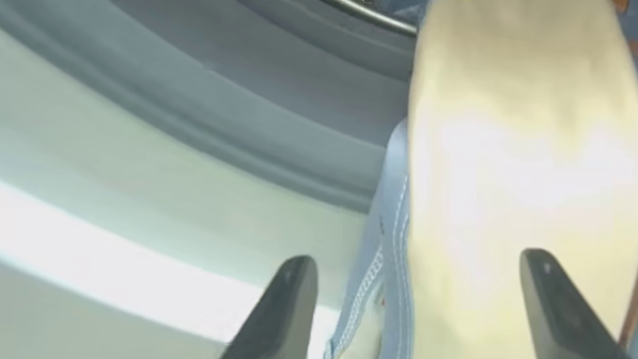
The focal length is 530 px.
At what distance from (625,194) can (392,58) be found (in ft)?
0.282

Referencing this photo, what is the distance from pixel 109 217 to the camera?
19.3 centimetres

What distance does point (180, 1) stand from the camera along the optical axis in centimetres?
14.6

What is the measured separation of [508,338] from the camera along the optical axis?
5.37 inches

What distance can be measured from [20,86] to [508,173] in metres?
0.136

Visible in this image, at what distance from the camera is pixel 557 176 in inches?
4.91

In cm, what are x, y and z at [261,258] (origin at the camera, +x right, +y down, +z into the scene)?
(-2.0, 2.8, 19.1)

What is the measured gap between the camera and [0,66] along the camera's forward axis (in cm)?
15.4

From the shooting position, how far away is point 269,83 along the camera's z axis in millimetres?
142

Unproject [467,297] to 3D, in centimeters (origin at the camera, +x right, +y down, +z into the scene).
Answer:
(4.0, 3.2, 13.7)

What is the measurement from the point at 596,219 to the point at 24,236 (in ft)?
0.599

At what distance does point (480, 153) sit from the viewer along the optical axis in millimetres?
133

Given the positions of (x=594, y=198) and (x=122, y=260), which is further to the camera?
(x=122, y=260)

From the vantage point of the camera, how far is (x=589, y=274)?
0.413ft

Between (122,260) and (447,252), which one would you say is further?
(122,260)

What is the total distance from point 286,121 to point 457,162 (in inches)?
1.84
